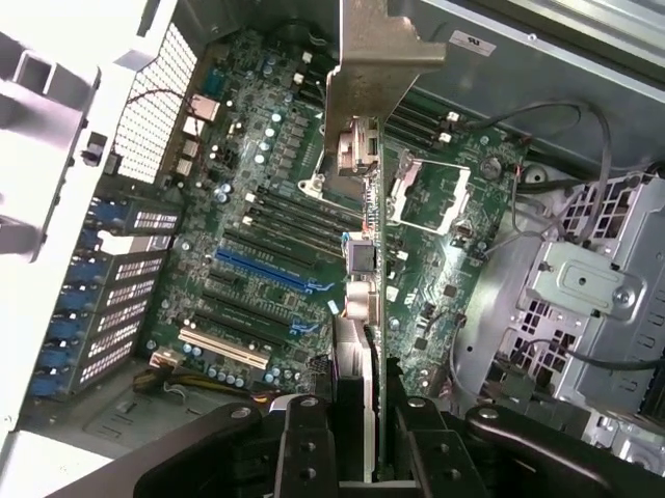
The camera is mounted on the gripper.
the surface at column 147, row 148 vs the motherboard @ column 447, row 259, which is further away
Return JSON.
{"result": "motherboard @ column 447, row 259"}
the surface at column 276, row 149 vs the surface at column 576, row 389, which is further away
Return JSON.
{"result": "surface at column 276, row 149"}
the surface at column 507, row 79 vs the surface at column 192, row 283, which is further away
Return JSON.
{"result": "surface at column 192, row 283"}
